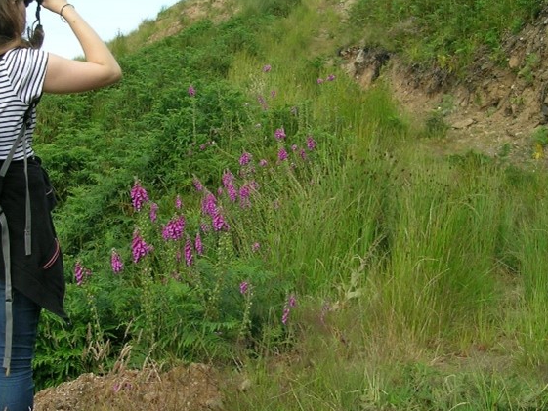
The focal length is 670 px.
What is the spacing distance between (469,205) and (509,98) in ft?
10.5

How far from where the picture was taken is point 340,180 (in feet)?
16.0

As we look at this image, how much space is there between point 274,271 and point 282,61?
6804mm

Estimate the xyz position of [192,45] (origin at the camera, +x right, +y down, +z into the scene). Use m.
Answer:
(-1.69, -3.35, 13.63)

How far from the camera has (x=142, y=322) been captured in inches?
139

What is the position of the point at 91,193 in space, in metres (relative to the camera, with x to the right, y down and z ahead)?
(-1.80, -0.12, 6.45)

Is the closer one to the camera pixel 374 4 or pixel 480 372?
pixel 480 372

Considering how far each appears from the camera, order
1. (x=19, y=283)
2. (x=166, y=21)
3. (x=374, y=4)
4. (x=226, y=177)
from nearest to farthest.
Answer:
(x=19, y=283) → (x=226, y=177) → (x=374, y=4) → (x=166, y=21)

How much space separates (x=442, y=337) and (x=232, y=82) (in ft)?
19.8

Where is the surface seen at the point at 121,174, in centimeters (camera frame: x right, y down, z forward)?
(-153, -31, 660)

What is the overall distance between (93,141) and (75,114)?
68.9 inches

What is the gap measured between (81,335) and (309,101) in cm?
394

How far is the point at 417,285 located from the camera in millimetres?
3844

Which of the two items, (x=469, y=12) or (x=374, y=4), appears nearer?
(x=469, y=12)

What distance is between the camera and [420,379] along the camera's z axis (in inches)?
120

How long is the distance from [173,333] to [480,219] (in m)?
2.30

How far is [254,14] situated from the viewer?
583 inches

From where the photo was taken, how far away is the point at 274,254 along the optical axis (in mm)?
4187

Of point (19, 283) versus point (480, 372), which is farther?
point (480, 372)

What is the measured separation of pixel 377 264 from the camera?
4198 millimetres

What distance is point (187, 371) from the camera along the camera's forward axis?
10.6ft

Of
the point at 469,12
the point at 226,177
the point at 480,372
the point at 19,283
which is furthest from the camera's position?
the point at 469,12

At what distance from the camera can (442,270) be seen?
400 centimetres
